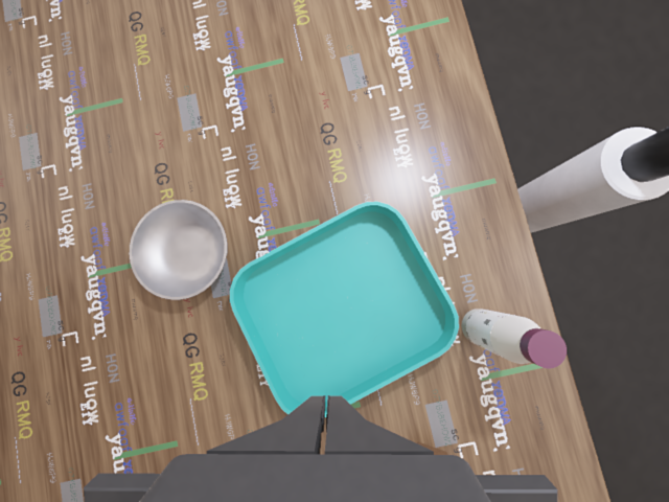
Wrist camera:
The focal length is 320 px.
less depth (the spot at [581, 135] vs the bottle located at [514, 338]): the bottle located at [514, 338]
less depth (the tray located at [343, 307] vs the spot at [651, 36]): the tray located at [343, 307]
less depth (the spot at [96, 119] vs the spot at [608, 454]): the spot at [96, 119]
